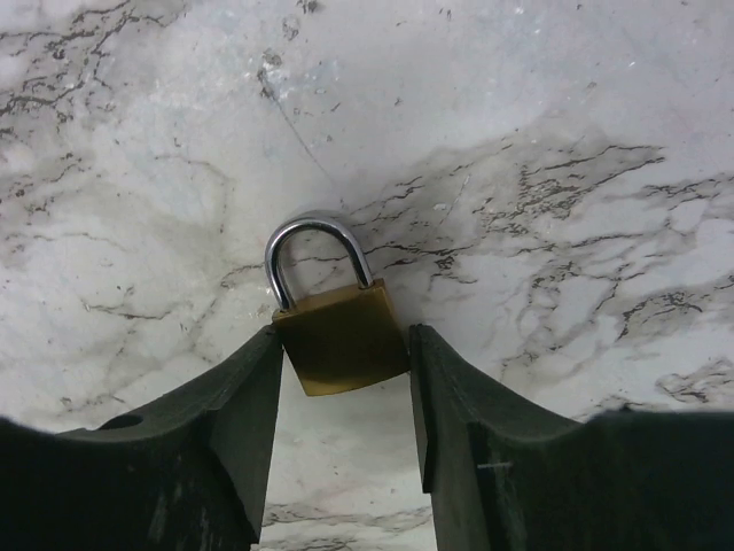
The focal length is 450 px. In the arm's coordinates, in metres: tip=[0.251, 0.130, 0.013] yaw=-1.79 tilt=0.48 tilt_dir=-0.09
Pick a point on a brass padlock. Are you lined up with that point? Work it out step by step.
Brass padlock: pixel (340, 333)
Going straight down, the gripper lands at: (352, 337)
Offset right in the picture ≈ -0.004 m
Offset up in the picture ≈ 0.004 m
Picture right, in the arm's axes = (cos(yaw), sin(yaw)) = (cos(-1.79), sin(-1.79)) = (-0.217, -0.976)
Picture up, in the arm's axes = (-sin(yaw), cos(yaw)) = (0.976, -0.217)
Move = offset right * picture right + offset up * picture up = -0.004 * (-0.217, -0.976) + 0.004 * (0.976, -0.217) = (0.005, 0.003) m
Target = tip + move = (0.251, 0.130) + (0.005, 0.003) = (0.256, 0.133) m
Length of the move = sqrt(0.005^2 + 0.003^2) = 0.006 m
Lined up (within 0.02 m)? 0.006 < 0.02, so yes
